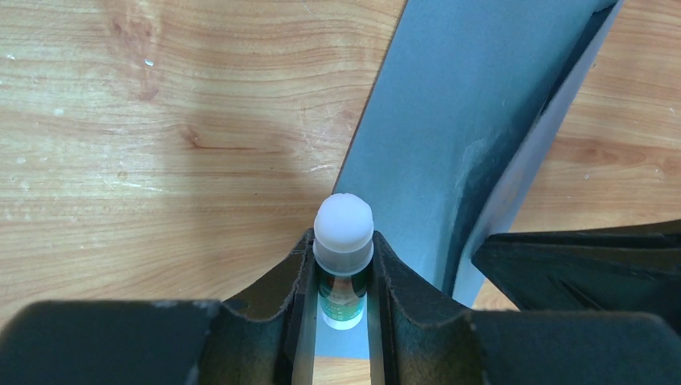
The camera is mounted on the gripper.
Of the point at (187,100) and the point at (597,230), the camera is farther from the point at (597,230).
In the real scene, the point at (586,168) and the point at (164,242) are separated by 22.8 cm, point to point.
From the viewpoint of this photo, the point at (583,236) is 14.6 cm away.
